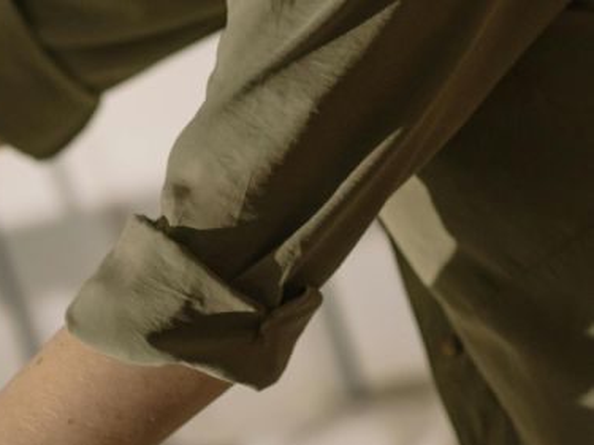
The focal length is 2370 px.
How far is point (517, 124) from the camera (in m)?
1.28
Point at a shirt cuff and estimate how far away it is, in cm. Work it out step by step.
Location: (186, 312)
Endpoints: (84, 284), (293, 341)
Size in the image = √((293 − 84)² + (341 − 284)²) = 217 px
Physical size ≈ 10.5 cm
Depth = focal length × physical size / size in the image = 2370 × 10.5 / 217 = 114.7 cm
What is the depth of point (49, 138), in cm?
160.6
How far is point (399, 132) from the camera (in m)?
1.15
